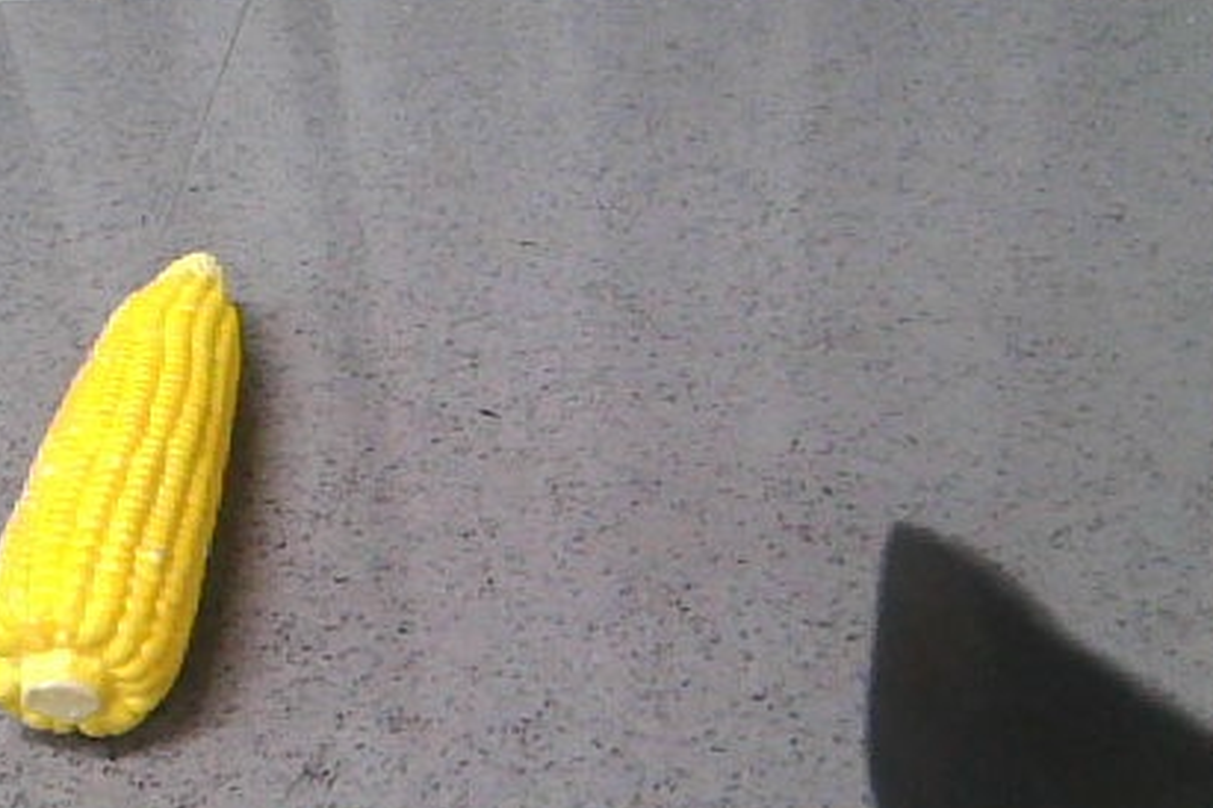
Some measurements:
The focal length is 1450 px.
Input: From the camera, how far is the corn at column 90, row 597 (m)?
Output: 0.328
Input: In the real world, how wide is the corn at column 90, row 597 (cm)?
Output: 4.7
